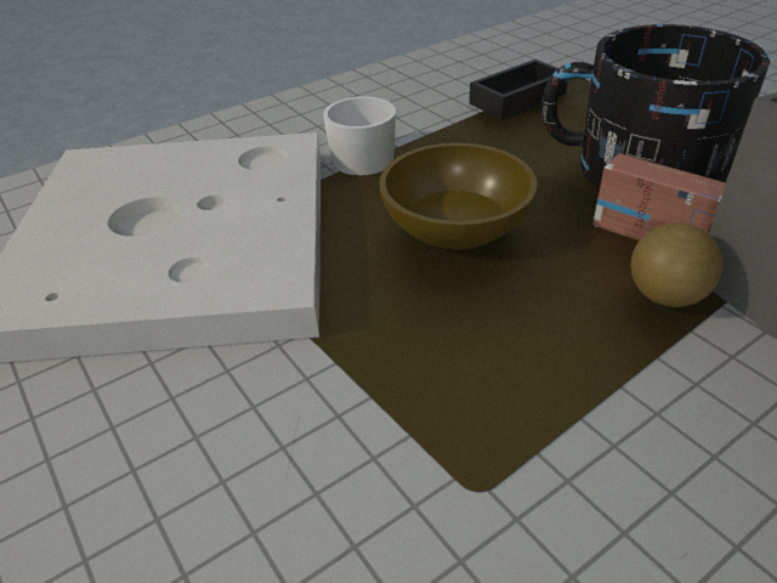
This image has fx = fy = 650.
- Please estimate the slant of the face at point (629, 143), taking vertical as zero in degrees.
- 2°
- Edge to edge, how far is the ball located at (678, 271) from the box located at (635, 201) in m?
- 0.018m
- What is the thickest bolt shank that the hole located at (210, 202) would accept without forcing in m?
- 0.017m
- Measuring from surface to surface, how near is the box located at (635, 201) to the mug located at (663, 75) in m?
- 0.017m
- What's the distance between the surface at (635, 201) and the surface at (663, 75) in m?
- 0.132m
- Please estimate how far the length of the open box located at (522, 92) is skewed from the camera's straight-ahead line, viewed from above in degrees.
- 56°
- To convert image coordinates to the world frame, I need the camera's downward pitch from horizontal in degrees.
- 40°
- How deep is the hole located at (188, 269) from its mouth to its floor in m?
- 0.004m
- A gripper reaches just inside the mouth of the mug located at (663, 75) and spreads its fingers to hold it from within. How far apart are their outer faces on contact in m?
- 0.089m
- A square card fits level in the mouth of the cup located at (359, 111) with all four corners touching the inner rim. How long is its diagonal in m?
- 0.044m
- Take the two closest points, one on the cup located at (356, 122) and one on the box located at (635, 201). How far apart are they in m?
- 0.145m
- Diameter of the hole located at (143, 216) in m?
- 0.041m
